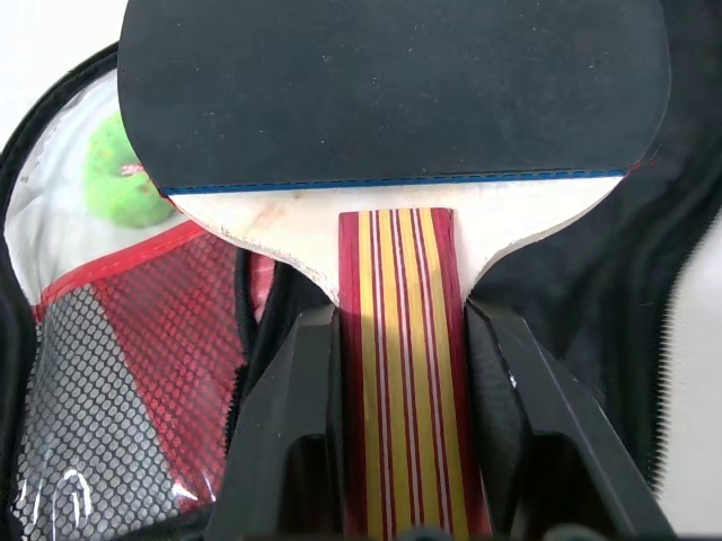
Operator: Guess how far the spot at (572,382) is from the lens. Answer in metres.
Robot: It's roughly 0.066m from the lens.
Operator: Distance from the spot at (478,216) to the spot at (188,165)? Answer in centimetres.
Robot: I'd say 7.0cm.
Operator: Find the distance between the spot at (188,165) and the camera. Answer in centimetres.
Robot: The camera is 10.7cm from the spot at (188,165).
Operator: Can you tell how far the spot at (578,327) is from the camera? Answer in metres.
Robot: Roughly 0.168m.
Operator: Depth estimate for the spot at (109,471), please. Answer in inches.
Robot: Close to 5.5in.
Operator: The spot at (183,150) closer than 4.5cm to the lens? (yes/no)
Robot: no
